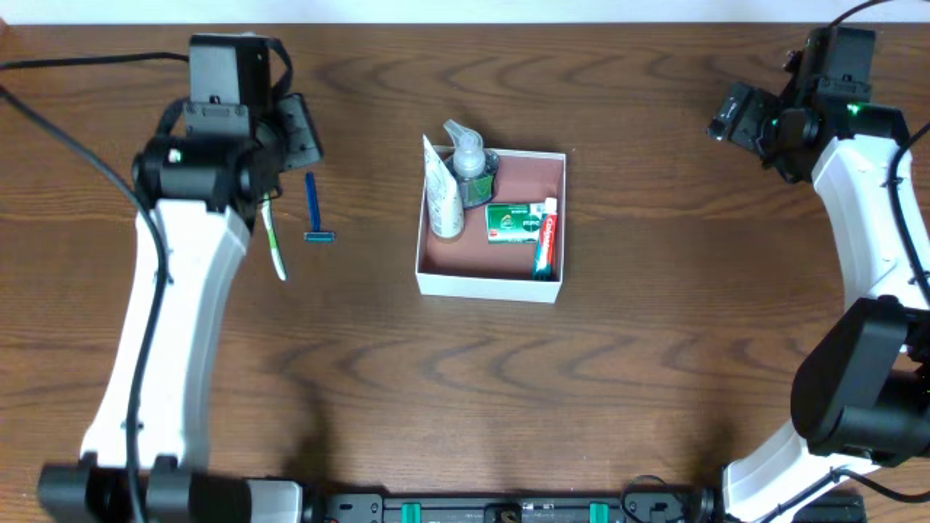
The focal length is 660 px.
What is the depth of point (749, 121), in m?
0.75
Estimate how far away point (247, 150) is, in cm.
48.8
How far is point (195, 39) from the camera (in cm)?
49.7
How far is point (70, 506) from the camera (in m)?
0.39
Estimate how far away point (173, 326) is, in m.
0.43
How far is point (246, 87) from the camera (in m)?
0.52
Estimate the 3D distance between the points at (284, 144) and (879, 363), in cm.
51.1
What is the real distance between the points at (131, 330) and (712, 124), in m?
0.65
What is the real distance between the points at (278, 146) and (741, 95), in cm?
52.5
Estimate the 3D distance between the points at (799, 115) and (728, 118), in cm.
17.5
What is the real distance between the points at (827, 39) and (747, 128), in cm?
13.6
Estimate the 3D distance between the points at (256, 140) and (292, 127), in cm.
10.4
